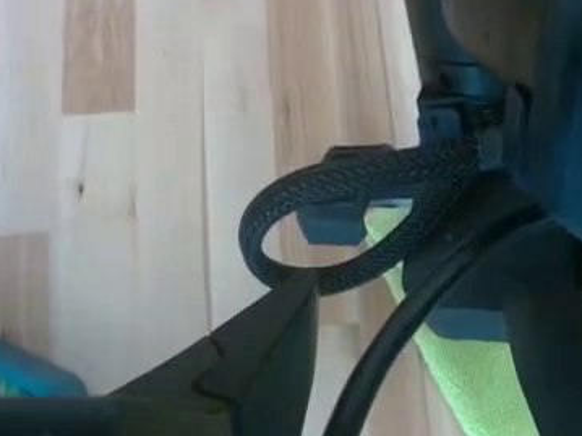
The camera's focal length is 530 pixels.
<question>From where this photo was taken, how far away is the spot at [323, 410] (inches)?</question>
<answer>I'd say 12.2 in.</answer>
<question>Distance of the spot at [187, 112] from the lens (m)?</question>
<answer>Approximately 0.348 m.</answer>
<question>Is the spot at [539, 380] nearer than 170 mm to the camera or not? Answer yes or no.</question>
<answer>Yes</answer>
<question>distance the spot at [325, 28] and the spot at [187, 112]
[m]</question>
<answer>Somewhere around 0.107 m.</answer>
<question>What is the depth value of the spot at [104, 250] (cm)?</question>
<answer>Roughly 33.8 cm from the viewpoint.</answer>
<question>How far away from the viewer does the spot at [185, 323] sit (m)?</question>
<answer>Estimated at 0.326 m.</answer>
